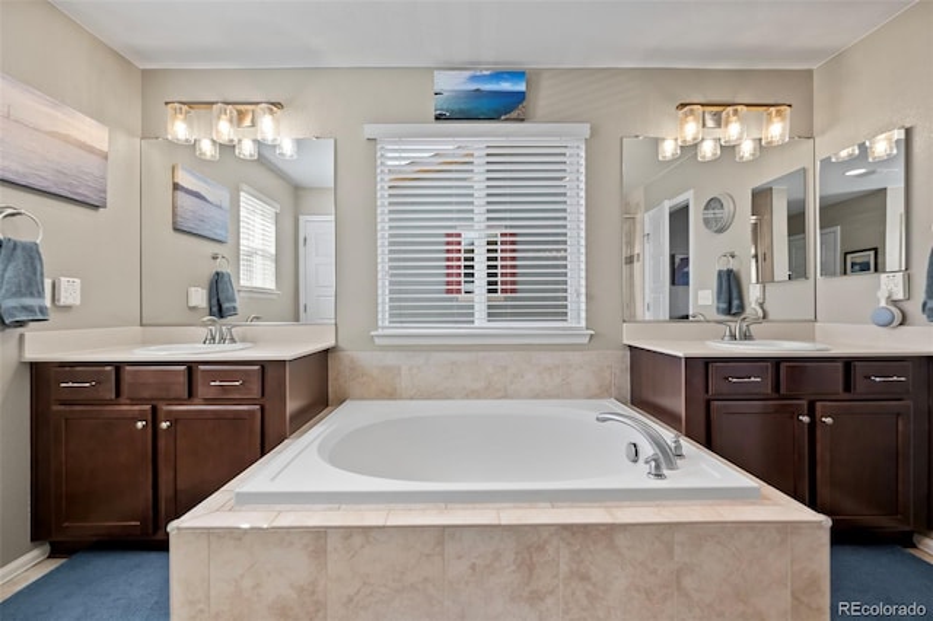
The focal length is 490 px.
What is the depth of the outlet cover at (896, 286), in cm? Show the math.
Edge pixels: (894, 271), (894, 301)
Real span ≈ 13.6 cm
Apparent span = 301 − 271 = 30 px
Distance = focal length × real span / apparent span = 490 × 13.6 / 30 = 222.1 cm
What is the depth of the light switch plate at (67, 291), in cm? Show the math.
Edge pixels: (67, 277), (67, 307)
Real span ≈ 13.4 cm
Apparent span = 307 − 277 = 30 px
Distance = focal length × real span / apparent span = 490 × 13.4 / 30 = 218.9 cm
